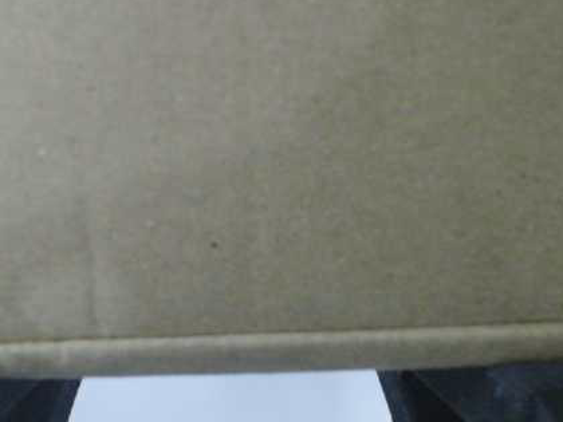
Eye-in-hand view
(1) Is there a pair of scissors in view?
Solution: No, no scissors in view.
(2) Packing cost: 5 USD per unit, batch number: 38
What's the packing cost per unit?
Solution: 5 USD
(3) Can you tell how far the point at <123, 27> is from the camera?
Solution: About 87 mm
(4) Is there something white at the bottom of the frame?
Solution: Yes, at the bottom middle.
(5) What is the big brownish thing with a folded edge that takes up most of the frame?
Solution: It looks like a cardboard panel, probably part of a box.
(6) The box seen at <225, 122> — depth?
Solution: About 91 mm
